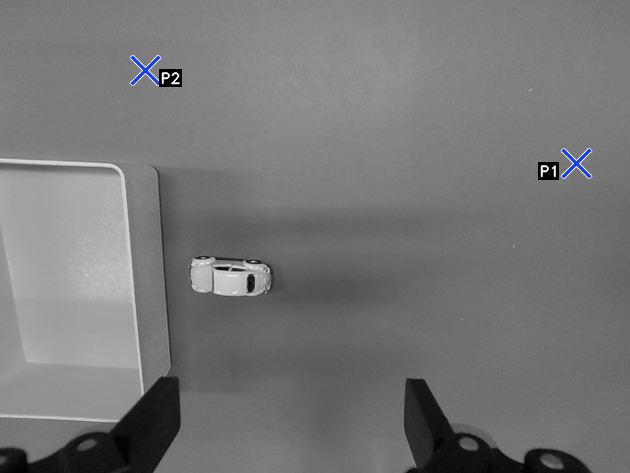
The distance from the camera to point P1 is 473 mm.
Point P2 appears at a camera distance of 461 mm.
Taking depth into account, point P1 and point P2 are 545 mm apart.
